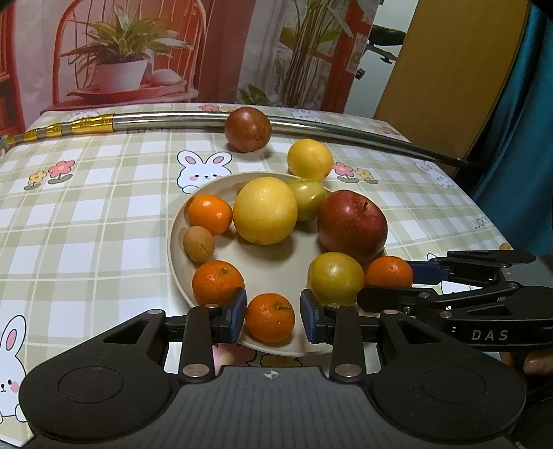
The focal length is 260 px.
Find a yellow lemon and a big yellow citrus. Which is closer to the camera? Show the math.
Yellow lemon: at (310, 160), depth ~ 29.7 cm
Big yellow citrus: at (265, 210), depth ~ 20.3 cm
Comparison: 20.3 < 29.7
Closer to the camera: big yellow citrus
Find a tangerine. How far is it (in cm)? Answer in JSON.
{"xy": [270, 317], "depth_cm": 14.7}
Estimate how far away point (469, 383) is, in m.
0.042
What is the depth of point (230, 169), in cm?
31.5
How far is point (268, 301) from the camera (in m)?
0.154
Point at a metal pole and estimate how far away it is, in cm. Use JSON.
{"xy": [166, 119], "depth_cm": 34.4}
